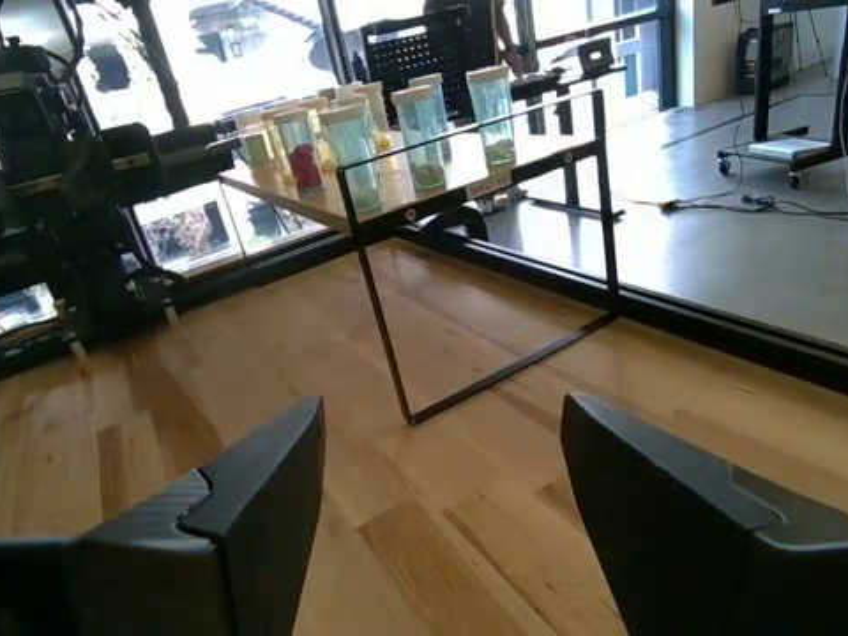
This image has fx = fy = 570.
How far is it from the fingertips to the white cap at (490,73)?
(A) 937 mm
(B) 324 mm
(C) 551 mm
B
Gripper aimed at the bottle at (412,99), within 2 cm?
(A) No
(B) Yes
A
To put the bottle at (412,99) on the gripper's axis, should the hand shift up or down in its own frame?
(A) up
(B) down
A
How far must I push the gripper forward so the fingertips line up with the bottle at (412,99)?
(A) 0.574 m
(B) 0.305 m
B
